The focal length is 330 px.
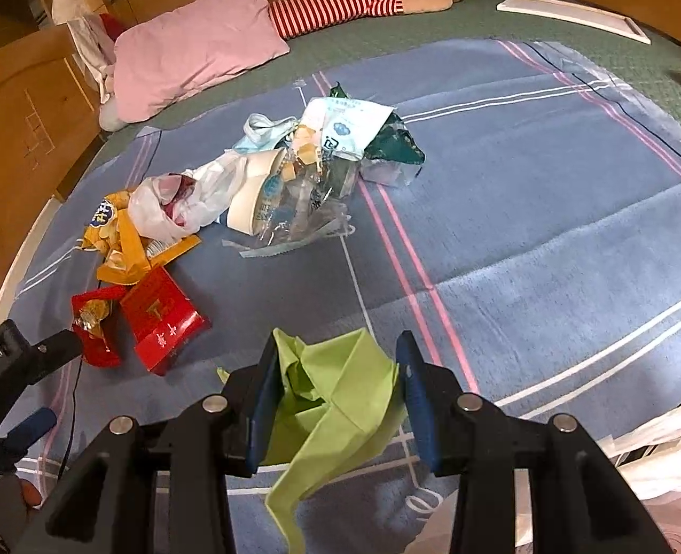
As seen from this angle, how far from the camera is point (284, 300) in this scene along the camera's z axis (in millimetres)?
230

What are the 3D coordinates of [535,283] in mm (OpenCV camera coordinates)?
(126, 6, 187)

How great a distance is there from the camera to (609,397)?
0.133m

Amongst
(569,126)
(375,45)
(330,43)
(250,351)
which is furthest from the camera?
(330,43)

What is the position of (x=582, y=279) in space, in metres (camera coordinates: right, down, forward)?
(0.162, 0.004, 0.176)

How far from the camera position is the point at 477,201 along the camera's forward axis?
9.38 inches

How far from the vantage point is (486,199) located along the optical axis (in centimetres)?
23.8

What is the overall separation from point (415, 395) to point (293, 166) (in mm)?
213

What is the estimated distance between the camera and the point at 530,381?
0.507ft

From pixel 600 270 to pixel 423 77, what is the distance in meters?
0.363

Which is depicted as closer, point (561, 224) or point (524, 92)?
point (561, 224)

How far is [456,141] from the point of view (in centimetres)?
29.0

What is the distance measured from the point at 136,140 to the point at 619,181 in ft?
2.481

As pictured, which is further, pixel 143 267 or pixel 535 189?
pixel 143 267

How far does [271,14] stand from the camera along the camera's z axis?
2.421 ft

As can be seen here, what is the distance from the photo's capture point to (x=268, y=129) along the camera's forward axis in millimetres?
328

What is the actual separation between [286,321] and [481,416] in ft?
0.542

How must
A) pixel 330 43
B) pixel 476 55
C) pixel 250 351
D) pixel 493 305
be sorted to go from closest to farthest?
1. pixel 493 305
2. pixel 250 351
3. pixel 476 55
4. pixel 330 43

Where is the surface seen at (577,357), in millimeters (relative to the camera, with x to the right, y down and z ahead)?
(138, 49, 152)

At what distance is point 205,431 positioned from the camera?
6.6 centimetres

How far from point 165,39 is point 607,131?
1018mm

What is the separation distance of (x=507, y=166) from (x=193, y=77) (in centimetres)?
75.0

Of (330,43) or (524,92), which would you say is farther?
(330,43)
